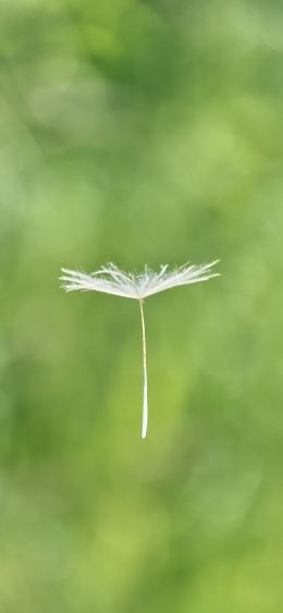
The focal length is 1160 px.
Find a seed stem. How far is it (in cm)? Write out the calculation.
Position in the image: (145, 372)
Edges: (140, 298), (145, 437)
Apparent size = √((145 - 140)² + (437 - 298)²) = 139 px
Physical size ≈ 1.1 cm
Depth = focal length × physical size / apparent size = 1160 × 1.1 / 139 = 9.2 cm
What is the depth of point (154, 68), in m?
0.116
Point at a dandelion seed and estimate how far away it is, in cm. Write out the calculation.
Position in the image: (138, 293)
Edges: (60, 278), (217, 276)
Apparent size = √((217 - 60)² + (278 - 276)²) = 157 px
Physical size ≈ 1.4 cm
Depth = focal length × physical size / apparent size = 1160 × 1.4 / 157 = 10.3 cm
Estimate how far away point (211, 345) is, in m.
0.115
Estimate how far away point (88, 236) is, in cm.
11.5
